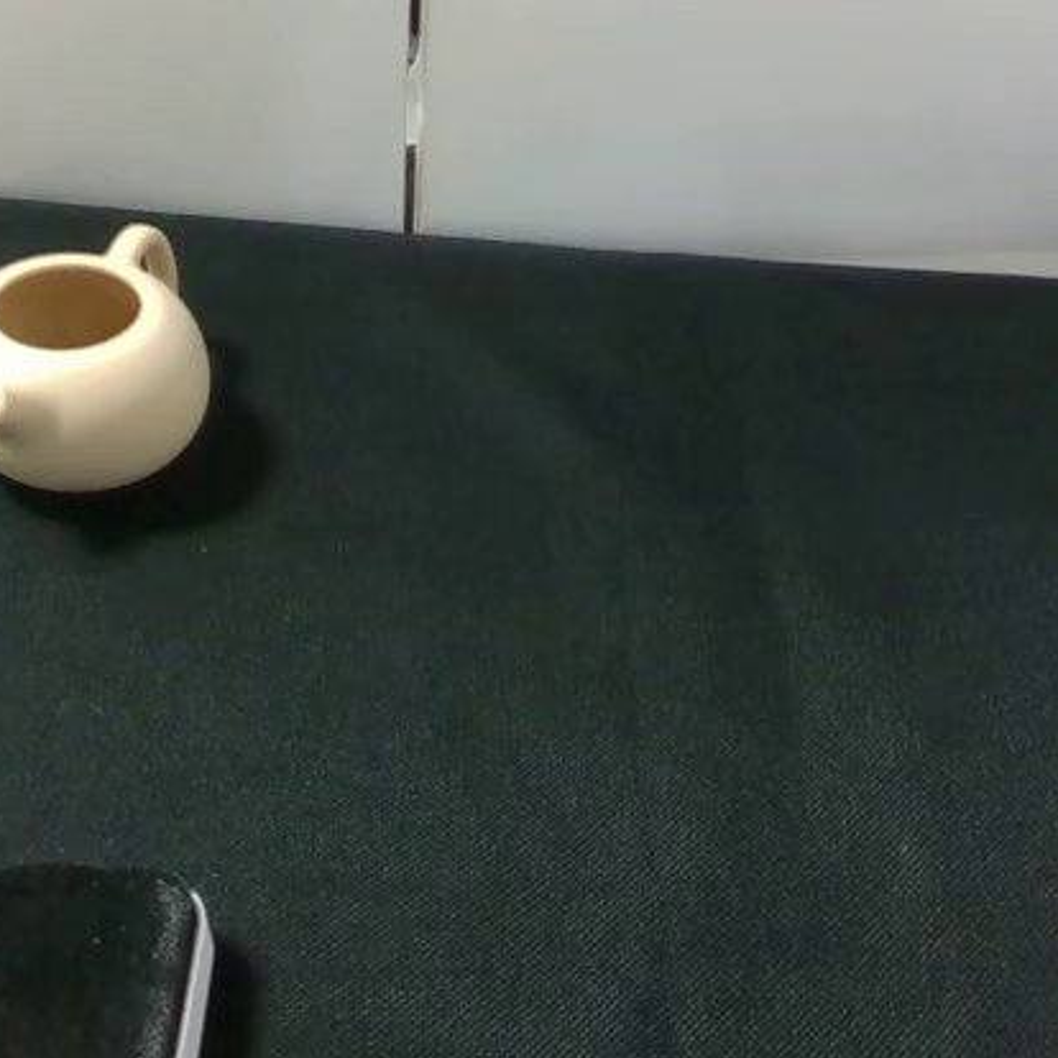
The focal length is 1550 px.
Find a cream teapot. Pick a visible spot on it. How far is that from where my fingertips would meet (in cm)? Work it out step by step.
Where the fingertips would meet: pixel (550, 1003), depth ≈ 12.0 cm
Cream teapot: pixel (75, 374), depth ≈ 48.3 cm
Ahead = object depth − fingertip depth = 48.3 − 12.0 = 36.3 cm
Right of the fingertips ≈ -13.9 cm
Down from the fingertips ≈ -10.4 cm
Straight-line distance = √(ahead² + right² + down²) = √(36.3² + (-13.9)² + (-10.4)²) = 40.2 cm
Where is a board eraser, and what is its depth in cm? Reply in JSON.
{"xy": [65, 1033], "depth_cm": 36.5}
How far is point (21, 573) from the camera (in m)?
0.501
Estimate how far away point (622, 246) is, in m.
0.670
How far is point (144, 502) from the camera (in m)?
0.527
